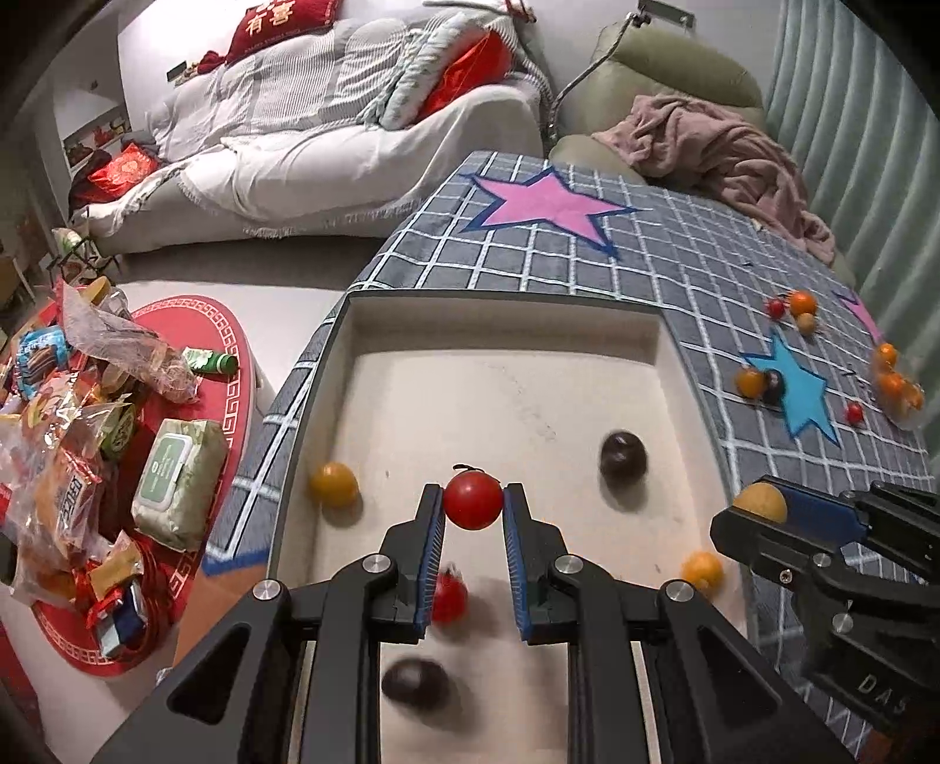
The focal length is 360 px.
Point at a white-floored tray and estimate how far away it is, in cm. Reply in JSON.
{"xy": [514, 385], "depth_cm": 21.2}
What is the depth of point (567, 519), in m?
0.167
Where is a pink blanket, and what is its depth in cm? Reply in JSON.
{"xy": [687, 141], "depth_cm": 58.8}
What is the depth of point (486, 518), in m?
0.111
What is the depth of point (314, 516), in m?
0.157
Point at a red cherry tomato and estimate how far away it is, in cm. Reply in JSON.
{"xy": [471, 494], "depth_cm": 11.1}
